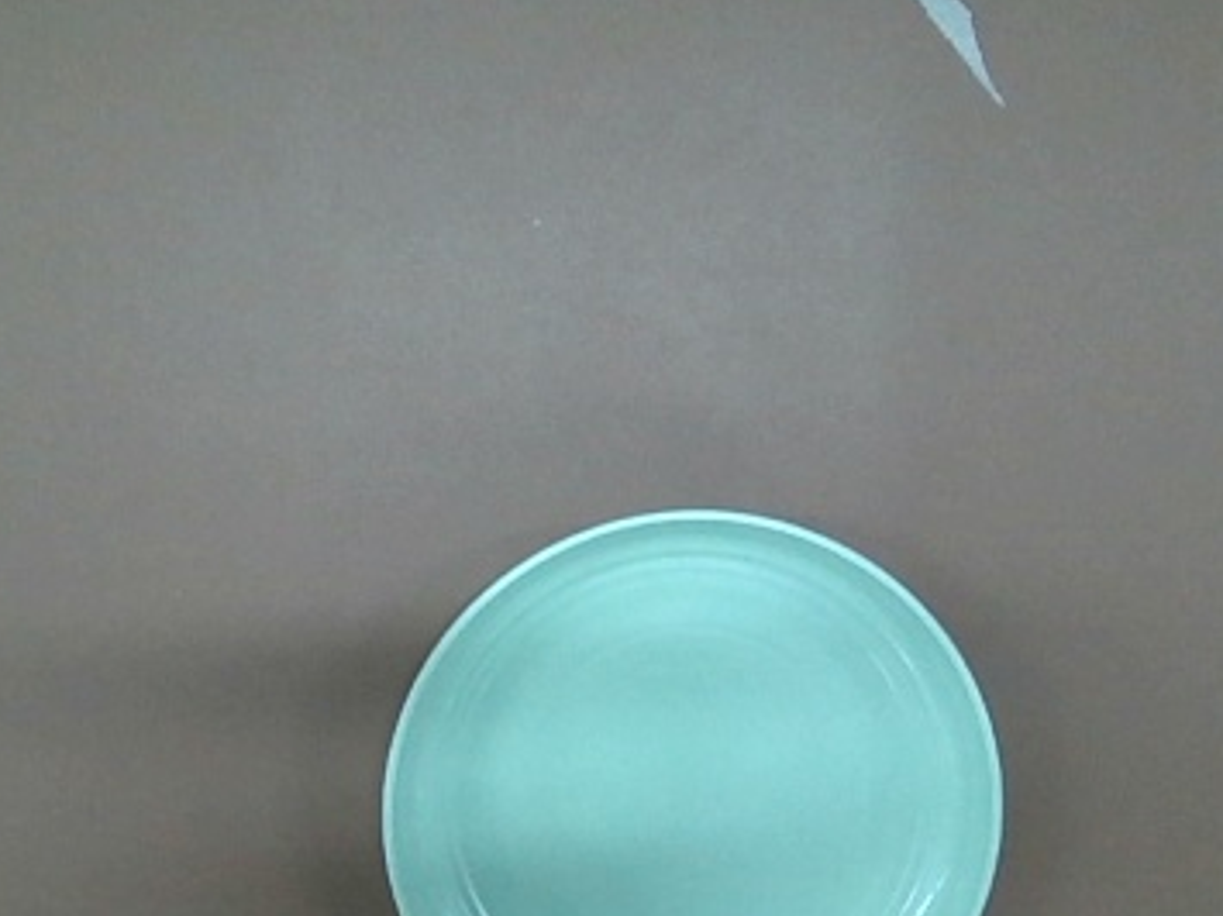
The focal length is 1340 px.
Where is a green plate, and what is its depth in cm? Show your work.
Pixel: (694, 783)
Edges: (384, 809), (1000, 809)
Apparent span = 1000 − 384 = 616 px
True span ≈ 19.7 cm
Depth = focal length × true span ÷ apparent span = 1340 × 19.7 ÷ 616 = 42.9 cm
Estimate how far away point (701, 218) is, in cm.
42.5
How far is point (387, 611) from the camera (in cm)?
44.2
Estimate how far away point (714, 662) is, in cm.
44.0
